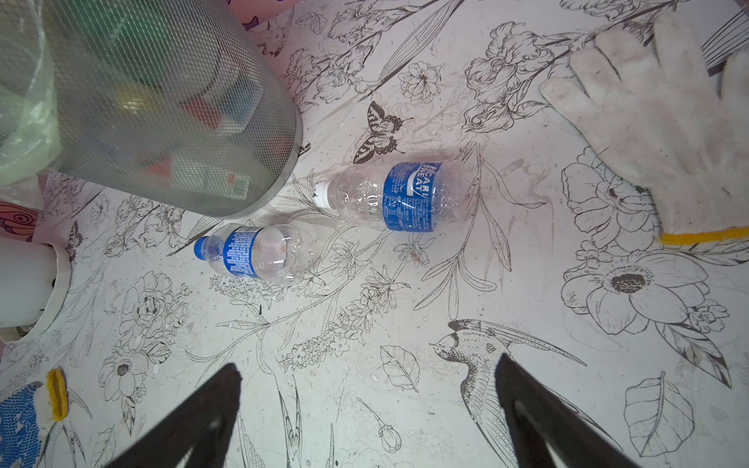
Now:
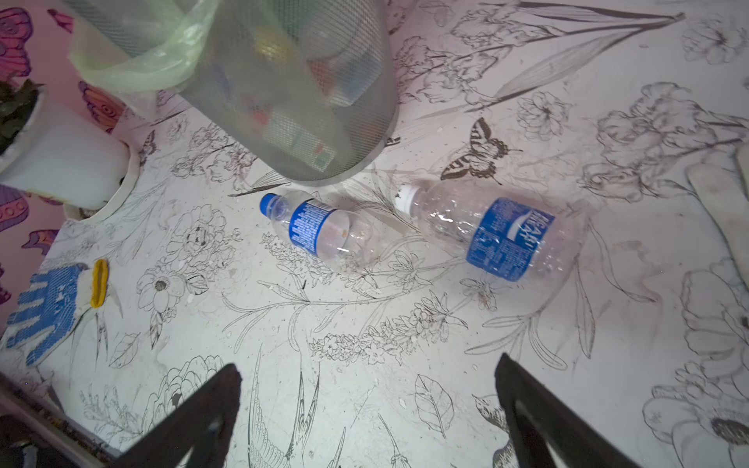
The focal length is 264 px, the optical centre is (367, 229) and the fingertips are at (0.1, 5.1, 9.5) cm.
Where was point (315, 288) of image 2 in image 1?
[271, 308]
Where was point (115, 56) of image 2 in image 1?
out of view
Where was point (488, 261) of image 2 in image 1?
[402, 222]
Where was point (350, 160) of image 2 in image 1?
[268, 179]
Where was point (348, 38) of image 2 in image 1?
[212, 71]
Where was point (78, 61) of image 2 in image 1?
out of view
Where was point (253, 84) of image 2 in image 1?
[137, 142]
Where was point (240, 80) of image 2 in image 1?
[121, 142]
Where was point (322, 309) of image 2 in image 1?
[282, 325]
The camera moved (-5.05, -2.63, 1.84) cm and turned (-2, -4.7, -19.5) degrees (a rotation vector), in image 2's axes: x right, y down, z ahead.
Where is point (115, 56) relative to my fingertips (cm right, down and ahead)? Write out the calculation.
In image 1: out of view, so can't triangulate
Estimated depth ≈ 18.1 cm
Right of the camera ≈ -17.4 cm
Down from the camera ≈ -11.1 cm
Offset = (right, down, depth) - fingertips = (-17.4, -11.1, 18.1) - (0.1, 5.1, 9.5) = (-17.5, -16.2, 8.6) cm
Would closing now pinch that exact spot? no
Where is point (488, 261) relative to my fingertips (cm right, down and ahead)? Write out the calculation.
In image 1: (402, 222)
Lens distortion: small
Corrected for the turn = (402, 222) rotated by (2, 4.7, 19.5) degrees = (426, 229)
Parallax in x = 426 - 488 = -62 px
Pixels from centre = 426 - 367 = 59 px
Depth = (focal length × move right - pixels from centre × move ahead) / parallax = (264 × (-5.05) - 59 × 1.84) / (-62) = (-1333.2 - 108.56) / (-62) = -1441.76 / (-62) = 23.3 cm
Right of the camera = (x - centre x) × depth / focal length = (488 - 367) × 23.3 / 264 = 10.7 cm
Down from the camera = (y - centre y) × depth / focal length = (261 - 229) × 23.3 / 264 = 2.8 cm
Offset = (right, down, depth) - fingertips = (10.7, 2.8, 23.3) - (0.1, 5.1, 9.5) = (10.6, -2.3, 13.8) cm
Would closing now pinch that exact spot? no
